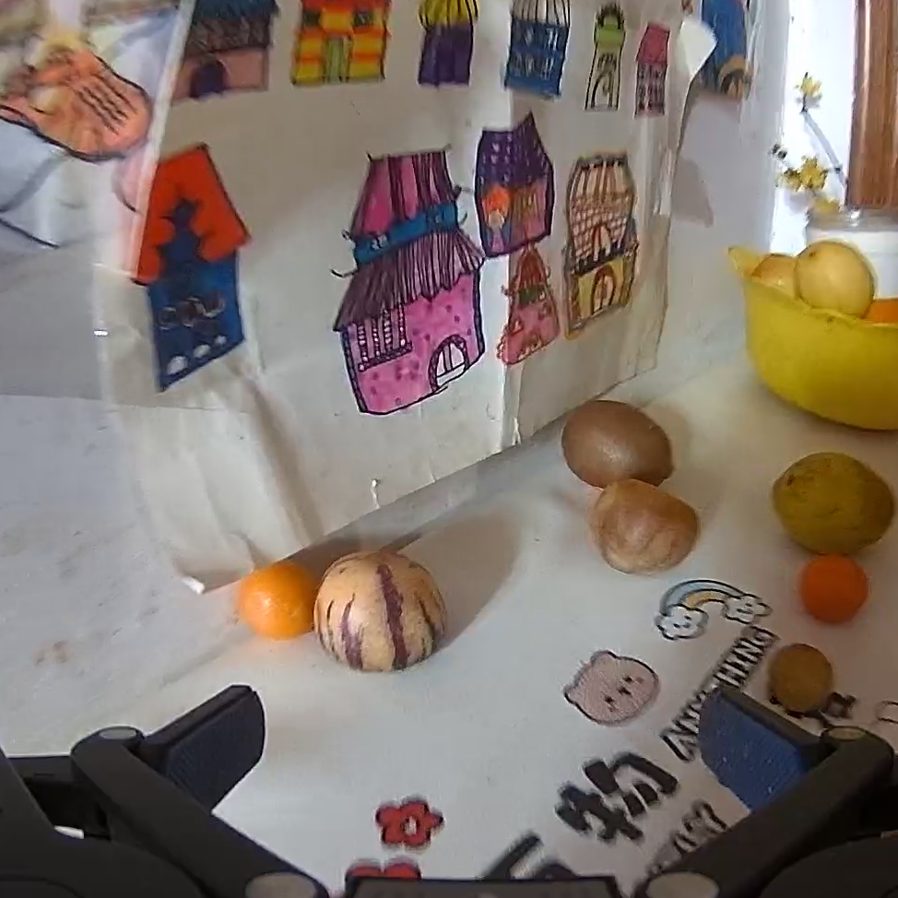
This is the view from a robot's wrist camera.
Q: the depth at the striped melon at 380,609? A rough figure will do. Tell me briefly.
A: The camera is 25 centimetres from the striped melon at 380,609.
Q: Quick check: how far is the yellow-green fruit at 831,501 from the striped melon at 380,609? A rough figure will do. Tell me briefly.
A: It comes to 22 centimetres.
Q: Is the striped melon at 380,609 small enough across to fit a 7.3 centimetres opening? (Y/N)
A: Y
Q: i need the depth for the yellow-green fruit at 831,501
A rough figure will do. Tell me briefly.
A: 31 centimetres.
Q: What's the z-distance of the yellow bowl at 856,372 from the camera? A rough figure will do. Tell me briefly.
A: That's 41 centimetres.
